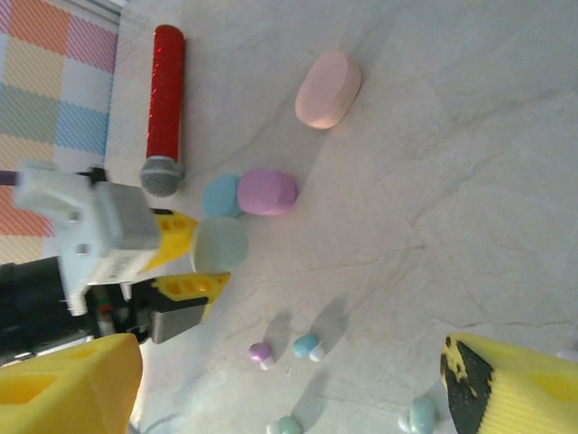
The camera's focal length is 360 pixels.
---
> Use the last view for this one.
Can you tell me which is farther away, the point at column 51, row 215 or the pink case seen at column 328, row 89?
the pink case seen at column 328, row 89
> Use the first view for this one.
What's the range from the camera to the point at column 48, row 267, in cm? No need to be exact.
21 centimeters
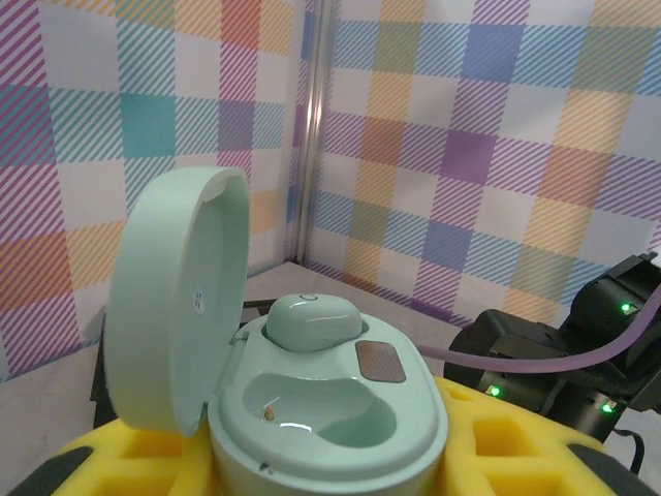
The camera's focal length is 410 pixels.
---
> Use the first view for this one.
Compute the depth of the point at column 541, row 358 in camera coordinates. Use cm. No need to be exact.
7 centimeters
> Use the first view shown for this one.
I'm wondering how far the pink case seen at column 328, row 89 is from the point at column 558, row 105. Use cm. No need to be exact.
14 centimeters
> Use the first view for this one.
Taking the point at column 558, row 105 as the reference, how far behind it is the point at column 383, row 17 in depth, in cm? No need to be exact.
8 centimeters
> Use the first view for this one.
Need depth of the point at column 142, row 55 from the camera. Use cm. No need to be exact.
60 centimeters
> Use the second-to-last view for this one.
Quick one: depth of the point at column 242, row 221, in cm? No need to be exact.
37 centimeters
